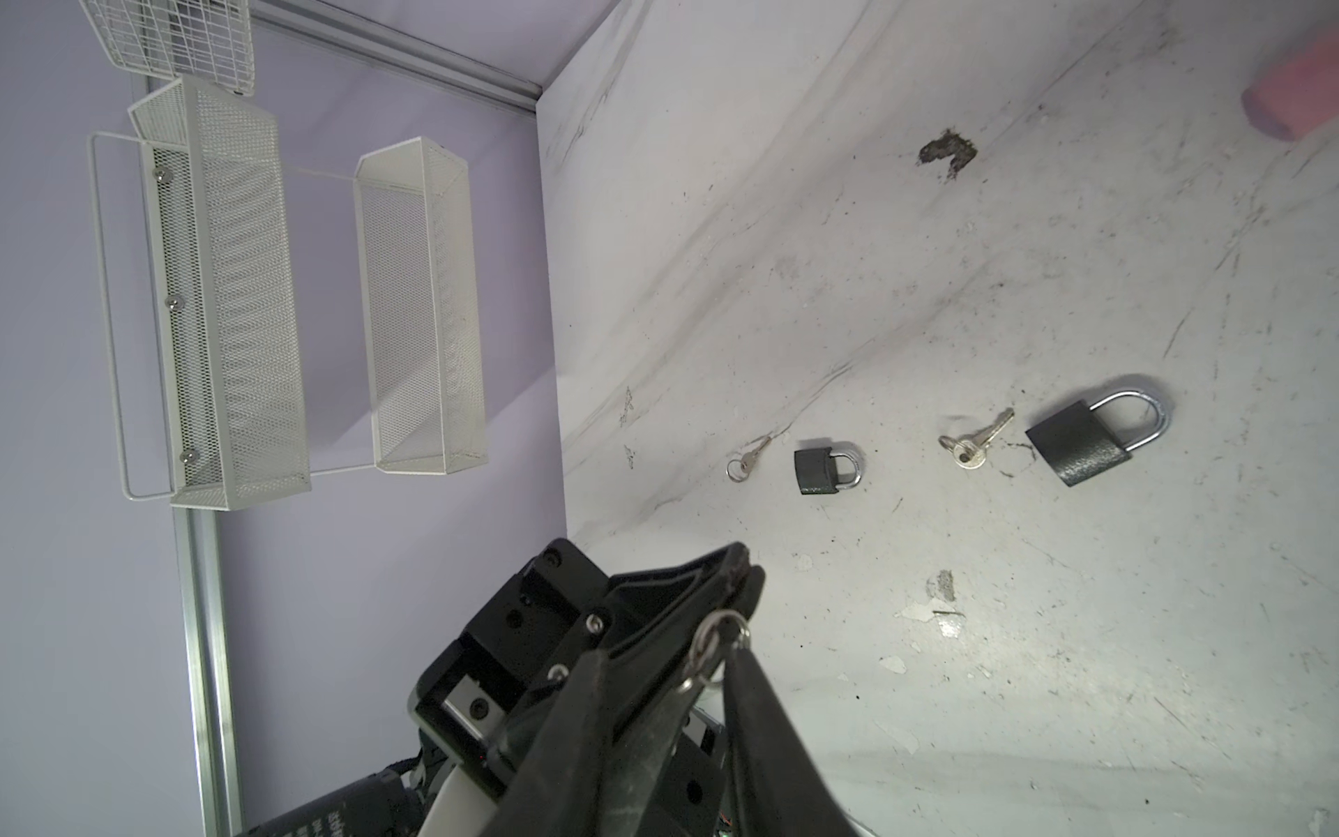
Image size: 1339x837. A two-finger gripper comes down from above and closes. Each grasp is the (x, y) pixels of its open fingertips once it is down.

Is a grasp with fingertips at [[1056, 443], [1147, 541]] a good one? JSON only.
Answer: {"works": false, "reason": "finger_hits_object"}

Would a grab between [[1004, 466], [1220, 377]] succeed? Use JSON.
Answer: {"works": true}

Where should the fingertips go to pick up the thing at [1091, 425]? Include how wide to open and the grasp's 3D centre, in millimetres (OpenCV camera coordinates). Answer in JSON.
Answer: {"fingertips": [[1059, 384], [1148, 483]], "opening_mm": 55, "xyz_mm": [216, 12, 230]}

